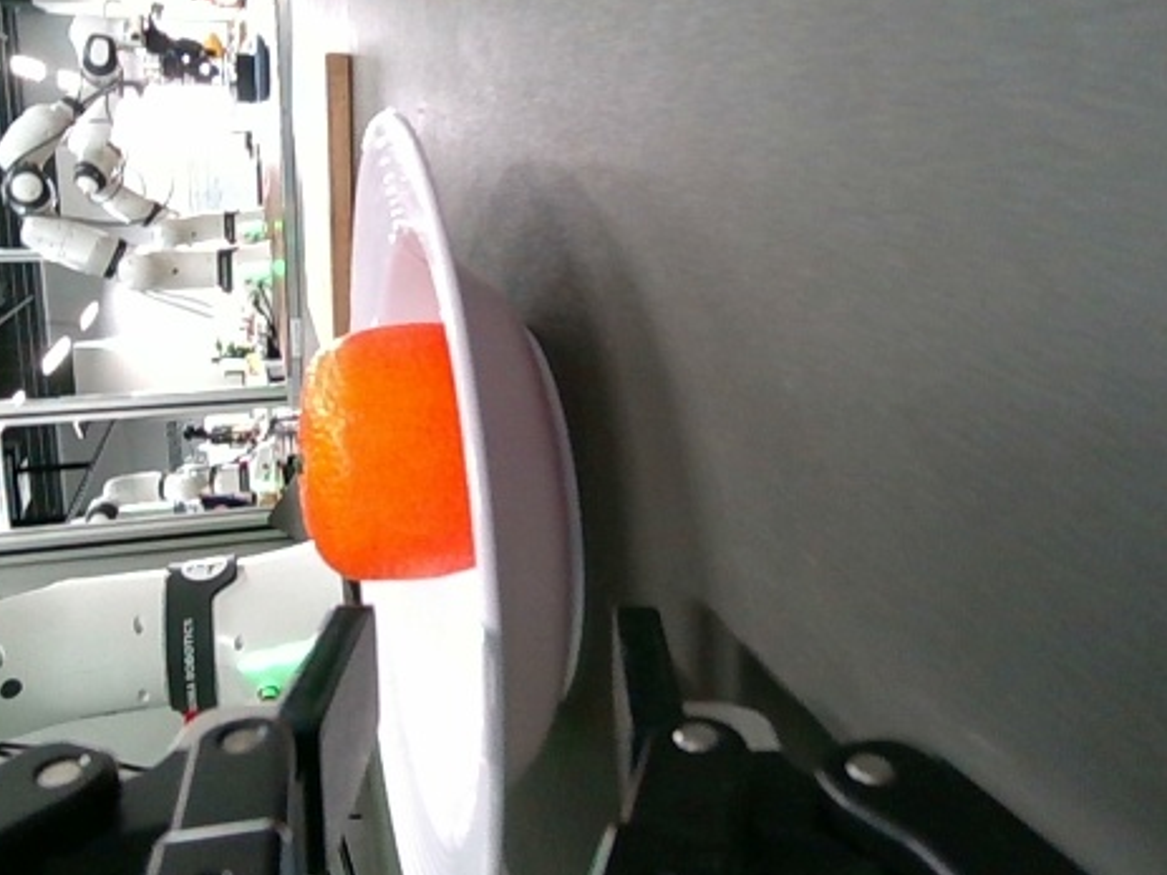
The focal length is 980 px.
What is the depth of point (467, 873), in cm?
20.0
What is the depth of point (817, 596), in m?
0.130
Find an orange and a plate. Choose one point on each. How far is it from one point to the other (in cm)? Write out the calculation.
Orange: pixel (379, 434), depth ≈ 21.9 cm
Plate: pixel (439, 755), depth ≈ 27.3 cm
Offset across the image ≈ 9.6 cm
Depth offset = 27.3 - 21.9 = 5.4 cm
Distance = √(offset across the image² + depth offset²) = √(9.6² + 5.4²) = 11.0 cm
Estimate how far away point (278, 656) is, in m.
0.763
